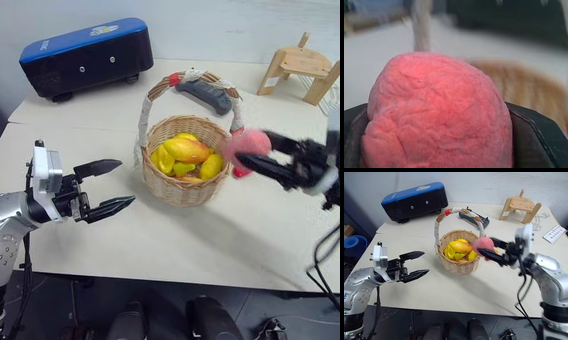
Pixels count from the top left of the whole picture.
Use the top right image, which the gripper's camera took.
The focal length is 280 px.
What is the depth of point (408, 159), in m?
0.068
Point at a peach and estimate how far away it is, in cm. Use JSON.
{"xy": [436, 142], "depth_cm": 6.8}
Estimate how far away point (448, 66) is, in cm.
8.6
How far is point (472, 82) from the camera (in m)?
0.081
